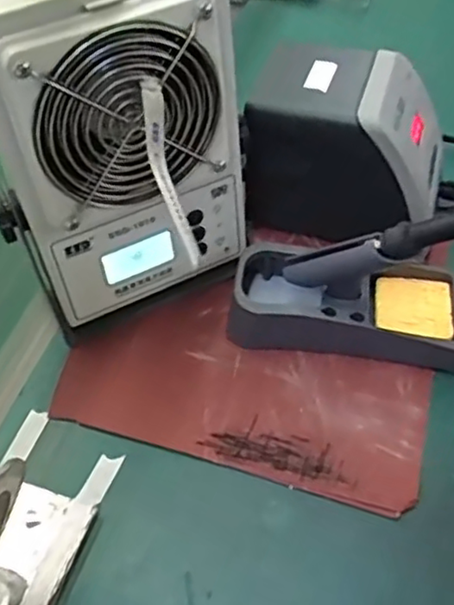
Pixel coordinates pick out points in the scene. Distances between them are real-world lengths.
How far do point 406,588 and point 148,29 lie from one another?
345 mm

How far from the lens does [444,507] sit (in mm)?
412

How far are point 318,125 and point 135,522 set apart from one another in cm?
29.9

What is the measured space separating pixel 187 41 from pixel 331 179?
0.183 meters

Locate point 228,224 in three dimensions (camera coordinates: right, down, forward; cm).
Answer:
(0.1, -5.8, 49.0)

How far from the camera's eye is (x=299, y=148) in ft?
1.623

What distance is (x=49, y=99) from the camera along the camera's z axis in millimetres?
350

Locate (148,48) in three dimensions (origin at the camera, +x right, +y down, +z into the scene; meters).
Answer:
(-0.043, -0.139, 0.358)

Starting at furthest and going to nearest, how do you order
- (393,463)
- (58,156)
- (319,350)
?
(319,350), (393,463), (58,156)

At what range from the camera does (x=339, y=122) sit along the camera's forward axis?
0.467 meters

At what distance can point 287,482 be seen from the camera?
0.423m

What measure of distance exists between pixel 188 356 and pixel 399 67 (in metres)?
0.270

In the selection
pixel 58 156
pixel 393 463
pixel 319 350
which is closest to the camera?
pixel 58 156

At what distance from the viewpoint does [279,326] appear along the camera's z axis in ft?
1.547

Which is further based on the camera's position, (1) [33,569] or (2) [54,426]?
(2) [54,426]

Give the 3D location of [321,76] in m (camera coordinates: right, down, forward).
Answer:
(0.073, -0.175, 0.507)

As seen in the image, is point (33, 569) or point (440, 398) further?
point (440, 398)

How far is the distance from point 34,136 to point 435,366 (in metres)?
0.309

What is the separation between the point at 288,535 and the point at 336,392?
109 mm

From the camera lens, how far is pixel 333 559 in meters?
0.392

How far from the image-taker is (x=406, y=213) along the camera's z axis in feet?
1.658

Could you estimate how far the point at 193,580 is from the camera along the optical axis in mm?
387

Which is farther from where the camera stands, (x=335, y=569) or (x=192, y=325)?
(x=192, y=325)
